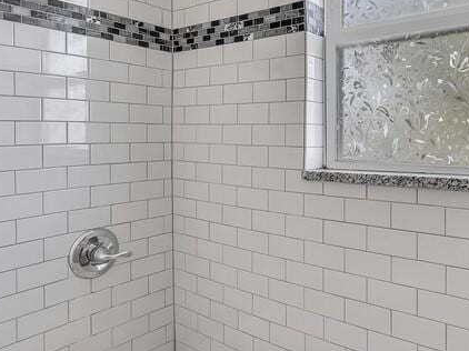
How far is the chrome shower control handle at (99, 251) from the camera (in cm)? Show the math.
Opposite edges: (70, 270), (117, 238)
Physical span ≈ 23.0 cm
Apparent span = √((117 - 70)² + (270 - 238)²) = 57 px
Focal length ≈ 470 px
Distance from the camera = focal length · physical span / apparent span = 470 · 23.0 / 57 = 189.6 cm
